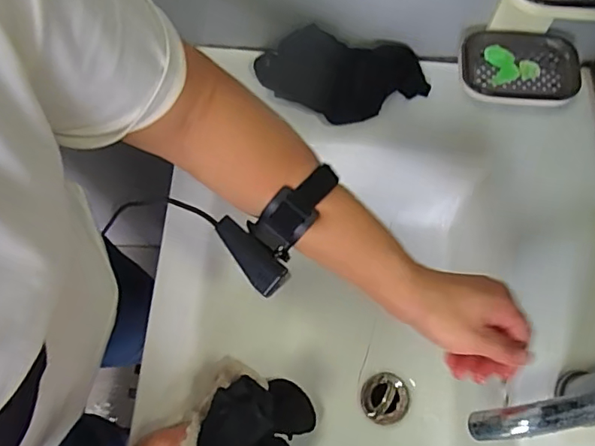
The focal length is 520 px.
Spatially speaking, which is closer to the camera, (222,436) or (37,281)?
(37,281)

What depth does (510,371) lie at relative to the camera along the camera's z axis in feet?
1.32

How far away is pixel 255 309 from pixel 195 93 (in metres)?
0.37

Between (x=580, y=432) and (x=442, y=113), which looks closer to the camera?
(x=580, y=432)

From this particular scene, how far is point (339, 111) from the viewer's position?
0.61 meters

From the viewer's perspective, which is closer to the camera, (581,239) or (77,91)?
(77,91)

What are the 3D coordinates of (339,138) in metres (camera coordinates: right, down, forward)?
(0.051, -0.099, 0.614)

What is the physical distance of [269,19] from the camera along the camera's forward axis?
1.975 ft

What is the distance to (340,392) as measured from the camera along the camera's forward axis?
660 millimetres

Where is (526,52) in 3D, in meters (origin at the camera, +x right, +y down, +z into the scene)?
(0.261, -0.194, 0.581)

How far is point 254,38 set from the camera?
0.63m

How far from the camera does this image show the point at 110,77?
298mm

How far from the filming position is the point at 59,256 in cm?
29.2

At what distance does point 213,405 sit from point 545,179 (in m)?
0.44

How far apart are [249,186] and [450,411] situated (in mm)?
402

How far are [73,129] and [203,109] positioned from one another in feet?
0.31

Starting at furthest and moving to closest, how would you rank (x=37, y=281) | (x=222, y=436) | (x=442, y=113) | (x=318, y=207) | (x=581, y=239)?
1. (x=442, y=113)
2. (x=581, y=239)
3. (x=222, y=436)
4. (x=318, y=207)
5. (x=37, y=281)

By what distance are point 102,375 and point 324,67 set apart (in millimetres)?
1031

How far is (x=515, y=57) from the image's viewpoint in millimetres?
565

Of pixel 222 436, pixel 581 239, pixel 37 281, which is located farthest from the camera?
pixel 581 239

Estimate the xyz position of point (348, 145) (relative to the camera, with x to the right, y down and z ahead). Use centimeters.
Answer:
(6.1, -9.2, 61.6)

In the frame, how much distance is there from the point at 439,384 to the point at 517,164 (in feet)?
0.93

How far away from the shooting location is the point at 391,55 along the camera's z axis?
2.012 feet
